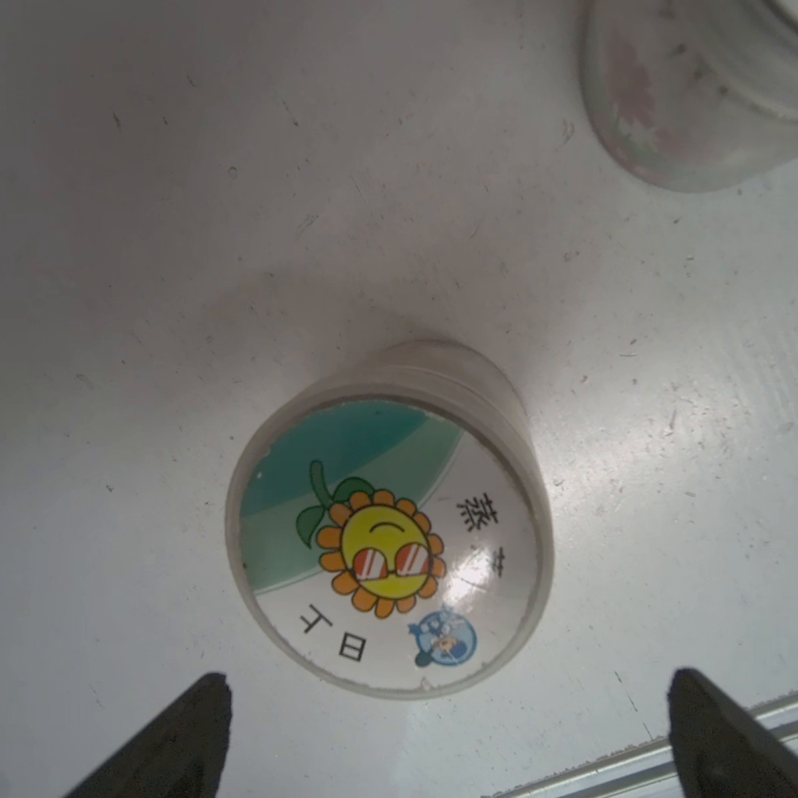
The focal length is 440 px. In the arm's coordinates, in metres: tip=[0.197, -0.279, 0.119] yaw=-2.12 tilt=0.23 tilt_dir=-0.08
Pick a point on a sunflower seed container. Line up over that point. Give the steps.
Sunflower seed container: pixel (389, 517)
Going straight down, the gripper lands at: (436, 626)
Gap right in the image ≈ -0.012 m
Gap up in the image ≈ 0.027 m
Image right, in the arm's axes = (cos(yaw), sin(yaw)) = (cos(-2.12), sin(-2.12)) = (-0.522, -0.853)
Image up, in the arm's axes = (-sin(yaw), cos(yaw)) = (0.853, -0.522)
Move = gap right × image right + gap up × image up = -0.012 × (-0.522, -0.853) + 0.027 × (0.853, -0.522) = (0.029, -0.004) m
Goal = tip + move = (0.197, -0.279) + (0.029, -0.004) = (0.226, -0.283) m
Distance to move = √(0.029² + (-0.004)²) = 0.029 m
Lined up before moving (within 0.02 m)? 0.029 ≥ 0.02, so no
